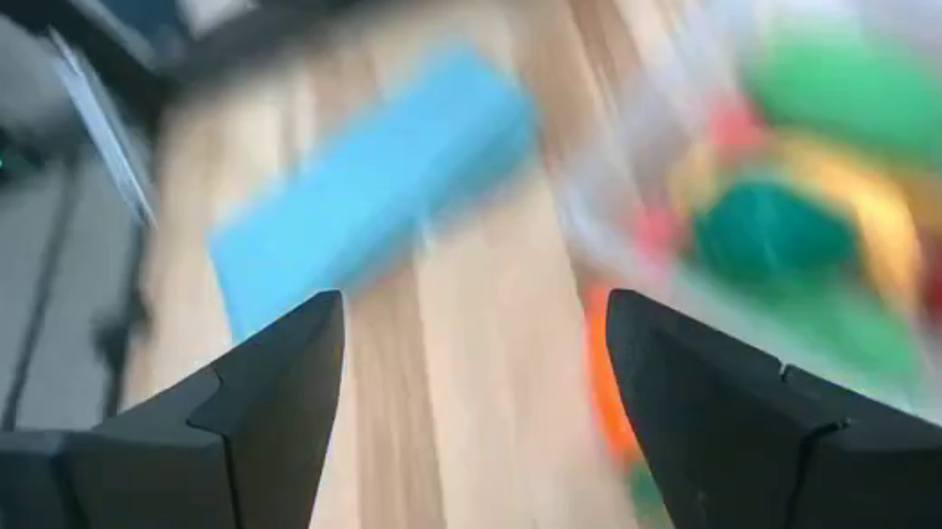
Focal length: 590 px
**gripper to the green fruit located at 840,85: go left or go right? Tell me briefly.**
My answer: right.

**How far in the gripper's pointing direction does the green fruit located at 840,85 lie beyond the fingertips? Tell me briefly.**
Still 6.0 inches.

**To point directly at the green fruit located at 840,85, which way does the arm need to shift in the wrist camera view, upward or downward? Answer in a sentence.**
Camera frame says up.

